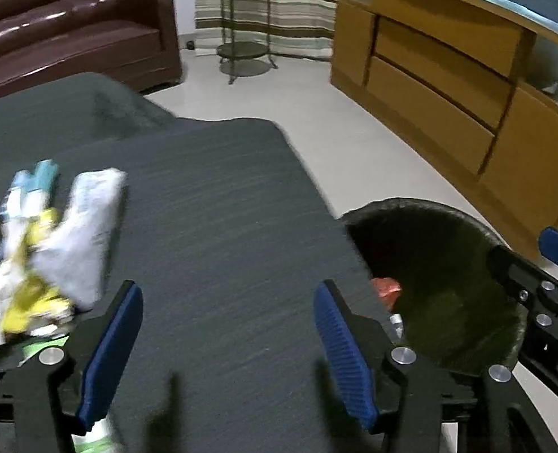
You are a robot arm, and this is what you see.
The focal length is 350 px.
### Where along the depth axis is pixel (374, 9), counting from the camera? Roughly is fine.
1.15 m

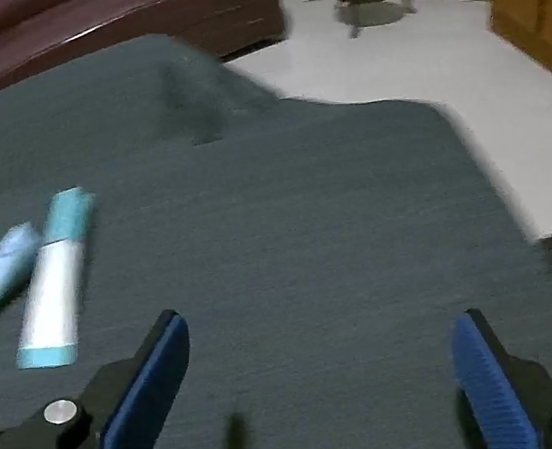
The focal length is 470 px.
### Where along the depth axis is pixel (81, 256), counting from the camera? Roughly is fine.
0.21 m

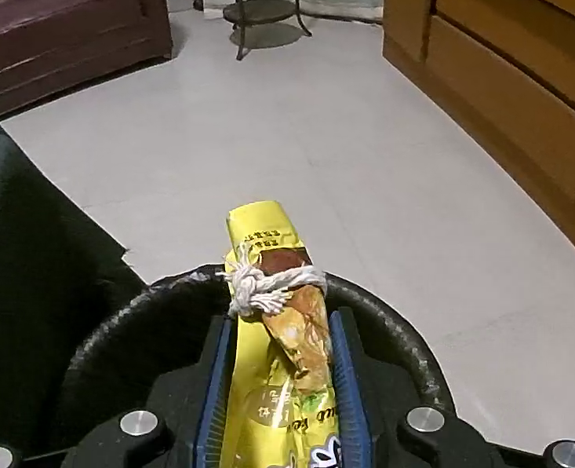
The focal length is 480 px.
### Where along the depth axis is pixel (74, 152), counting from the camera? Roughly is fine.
1.32 m

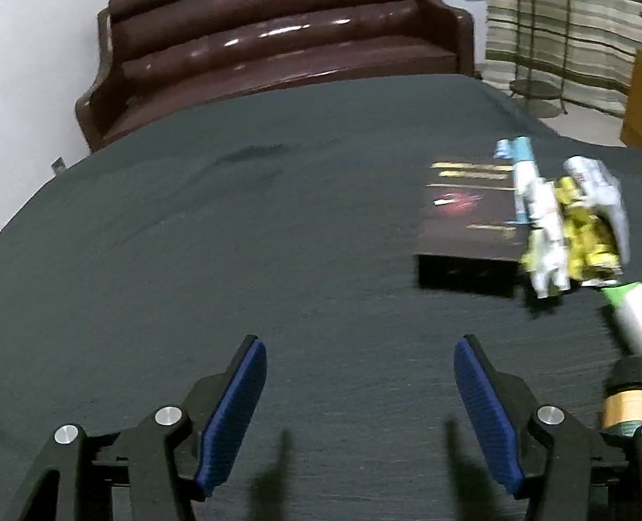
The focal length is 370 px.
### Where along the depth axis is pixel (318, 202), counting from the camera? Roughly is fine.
0.26 m

